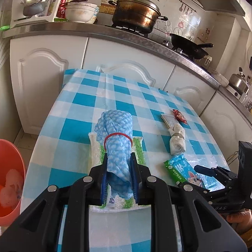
**How far is the blue patterned cloth roll near (117, 140) to point (92, 120)? A rough figure will do. Don't use digits.**
Six inches.

**Find the difference in distance from the camera, point (179, 57) versus the blue patterned cloth roll near (117, 140). A rough figure will do. Don't use digits.**
Thirteen inches.

**Looking at this photo, is point (92, 120) or point (74, 130) farther from where the picture was taken?**
Point (92, 120).

**distance from point (100, 184) to point (64, 139)? A rough figure will do. Don't use digits.**
Six inches.

**Report the depth value at point (64, 139). A rough figure will do. Don't use digits.**
Seven inches.

**point (100, 184) or point (138, 153) nearer to camera**
Point (100, 184).

**What depth does the camera see point (193, 198) at? A rough figure will do. Don't use digits.**
Two inches.

**Point (193, 198) and point (74, 130): distance? A rough figure will do. Don't use digits.**
Eight inches.

